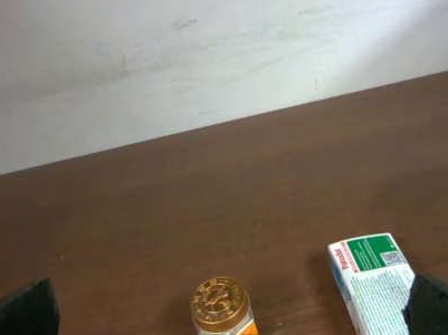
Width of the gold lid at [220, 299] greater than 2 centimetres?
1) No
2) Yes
2) Yes

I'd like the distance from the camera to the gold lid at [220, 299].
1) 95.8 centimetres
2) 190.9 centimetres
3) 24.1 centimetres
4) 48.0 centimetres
3) 24.1 centimetres

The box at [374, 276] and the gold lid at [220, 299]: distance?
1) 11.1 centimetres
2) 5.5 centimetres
1) 11.1 centimetres

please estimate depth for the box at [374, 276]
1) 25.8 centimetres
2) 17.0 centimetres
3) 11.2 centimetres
1) 25.8 centimetres

